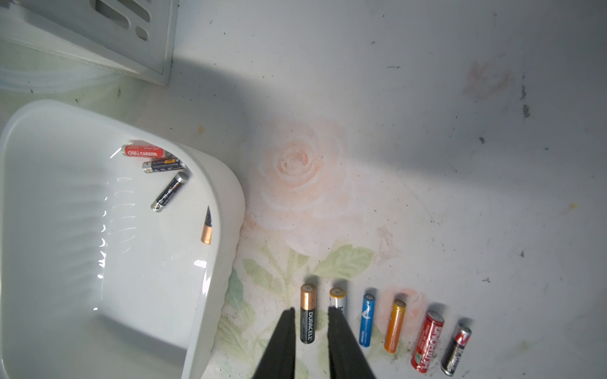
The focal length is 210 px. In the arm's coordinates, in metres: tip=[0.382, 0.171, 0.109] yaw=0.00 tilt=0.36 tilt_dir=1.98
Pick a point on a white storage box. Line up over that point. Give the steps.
White storage box: at (82, 246)
Going straight down, the gripper lands at: (306, 316)
Gap right in the picture ≈ -0.226 m
Gap up in the picture ≈ -0.010 m (measured in the arm's xy plane; from this camera angle, the point appears above the landing spot)
Picture right, in the arm's axes = (cos(yaw), sin(yaw)) = (cos(0.00), sin(0.00)) = (1.000, 0.000)
Picture up, in the arm's axes = (-sin(yaw), cos(yaw)) = (0.000, 1.000)
Move = gap right * picture right + gap up * picture up = -0.226 * (1.000, 0.000) + (-0.010) * (0.000, 1.000) = (-0.226, -0.010) m
Goal = tip + move = (0.382, 0.171) + (-0.226, -0.010) = (0.156, 0.161) m
Distance to move = sqrt((-0.226)^2 + (-0.010)^2) = 0.226 m
Lined up before the move (within 0.02 m)? 0.226 >= 0.02, so no
